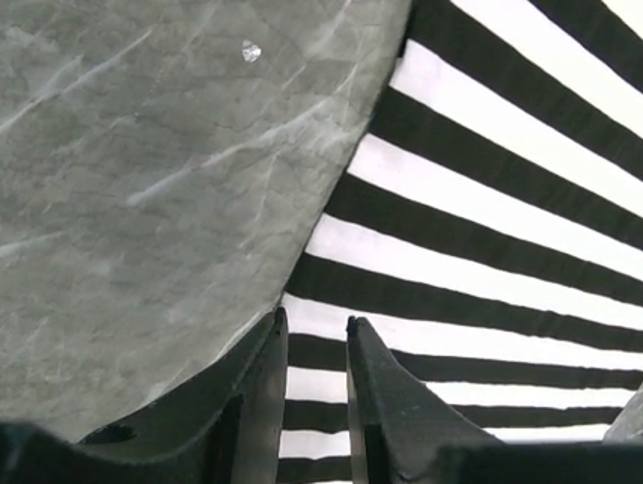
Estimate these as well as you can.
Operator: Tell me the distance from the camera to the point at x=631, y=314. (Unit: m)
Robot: Close to 0.431 meters.
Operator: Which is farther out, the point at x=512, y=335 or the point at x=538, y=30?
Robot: The more distant is the point at x=512, y=335.
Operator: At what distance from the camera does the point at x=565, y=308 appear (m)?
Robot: 0.379 meters.
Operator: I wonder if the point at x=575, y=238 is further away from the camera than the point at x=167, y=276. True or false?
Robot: True.
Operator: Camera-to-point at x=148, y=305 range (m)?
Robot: The depth is 0.228 meters.
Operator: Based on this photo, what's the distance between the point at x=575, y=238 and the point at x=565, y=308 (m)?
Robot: About 0.056 meters apart.
